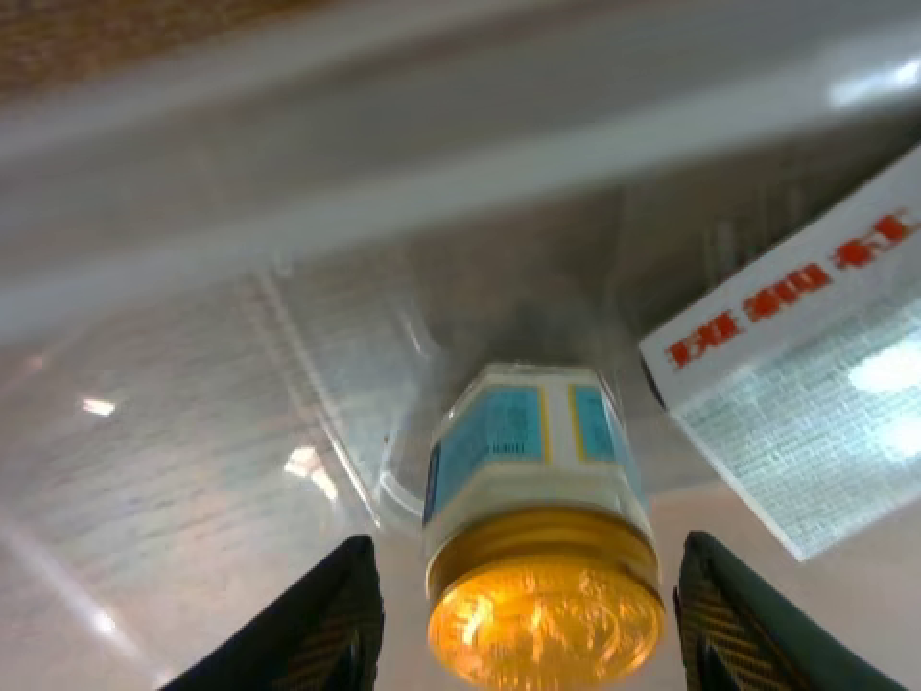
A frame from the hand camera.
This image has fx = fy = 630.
To get my fingers lined up with the small jar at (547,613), which way and how far do I move sideways?

right by 0.3 cm

How far away from the viewer does the small jar sit?

9.3 cm

